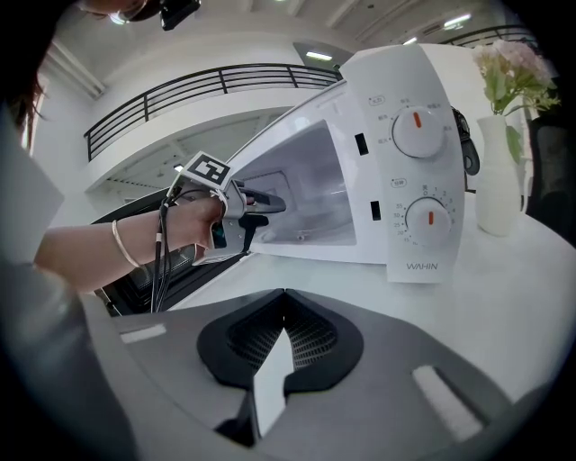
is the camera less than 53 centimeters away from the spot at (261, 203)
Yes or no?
yes
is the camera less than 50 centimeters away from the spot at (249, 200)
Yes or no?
yes
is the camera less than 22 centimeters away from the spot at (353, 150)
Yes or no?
yes
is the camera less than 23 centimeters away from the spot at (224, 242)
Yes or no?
yes
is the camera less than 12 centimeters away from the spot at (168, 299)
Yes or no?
no
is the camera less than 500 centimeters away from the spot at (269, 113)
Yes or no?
yes
